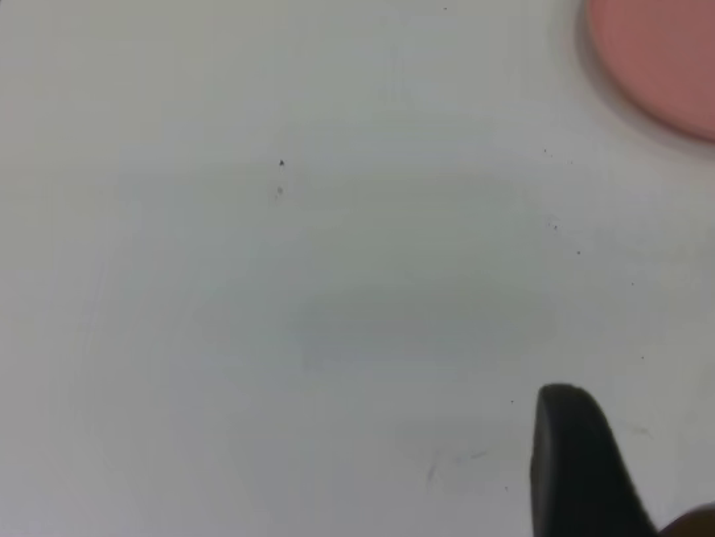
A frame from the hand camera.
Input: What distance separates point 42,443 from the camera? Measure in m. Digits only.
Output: 0.425
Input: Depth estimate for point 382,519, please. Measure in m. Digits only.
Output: 0.396
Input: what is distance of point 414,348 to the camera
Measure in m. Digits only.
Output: 0.425
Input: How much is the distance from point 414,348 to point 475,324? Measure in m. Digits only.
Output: 0.035
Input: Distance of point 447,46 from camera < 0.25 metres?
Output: No
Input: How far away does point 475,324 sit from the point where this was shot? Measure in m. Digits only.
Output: 0.427
